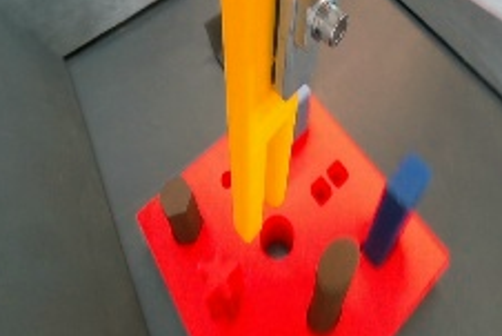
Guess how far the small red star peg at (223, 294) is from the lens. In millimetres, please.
288 millimetres from the camera.
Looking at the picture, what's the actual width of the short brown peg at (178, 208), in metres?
0.03 metres or so.
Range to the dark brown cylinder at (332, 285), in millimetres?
The camera is 232 millimetres from the dark brown cylinder at (332, 285).
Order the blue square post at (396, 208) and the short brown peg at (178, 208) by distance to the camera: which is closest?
the blue square post
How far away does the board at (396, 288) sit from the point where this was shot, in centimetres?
It's about 32 centimetres away.
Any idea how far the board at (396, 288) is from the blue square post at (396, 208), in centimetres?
About 9 centimetres apart.
